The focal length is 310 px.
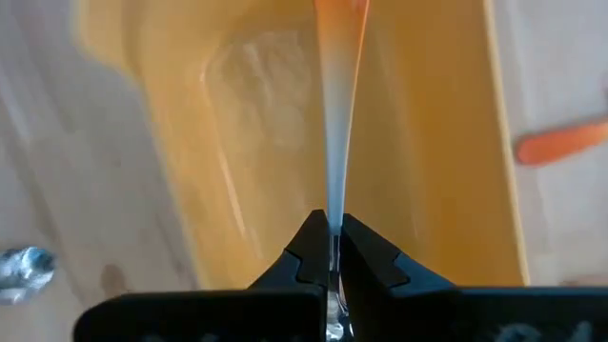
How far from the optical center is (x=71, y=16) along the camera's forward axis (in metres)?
0.18

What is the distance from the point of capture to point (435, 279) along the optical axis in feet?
0.20

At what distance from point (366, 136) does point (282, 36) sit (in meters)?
0.07

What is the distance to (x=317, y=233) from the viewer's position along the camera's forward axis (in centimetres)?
8.3

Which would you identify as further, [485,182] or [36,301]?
[36,301]

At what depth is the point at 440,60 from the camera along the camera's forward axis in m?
0.17

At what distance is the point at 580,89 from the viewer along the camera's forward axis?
0.561ft

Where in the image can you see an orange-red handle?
(339, 114)

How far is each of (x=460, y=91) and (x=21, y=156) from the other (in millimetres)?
277

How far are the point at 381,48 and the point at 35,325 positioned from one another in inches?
11.97

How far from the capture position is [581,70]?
6.67 inches

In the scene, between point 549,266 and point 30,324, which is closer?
point 549,266

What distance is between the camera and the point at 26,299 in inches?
8.66

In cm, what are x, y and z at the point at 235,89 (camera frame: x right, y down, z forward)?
(-4.0, -4.9, 18.3)

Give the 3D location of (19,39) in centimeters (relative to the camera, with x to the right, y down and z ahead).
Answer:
(-17.3, -8.0, 18.9)

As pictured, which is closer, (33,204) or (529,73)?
(529,73)

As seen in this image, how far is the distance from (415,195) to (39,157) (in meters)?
0.24

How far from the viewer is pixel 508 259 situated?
0.586 feet
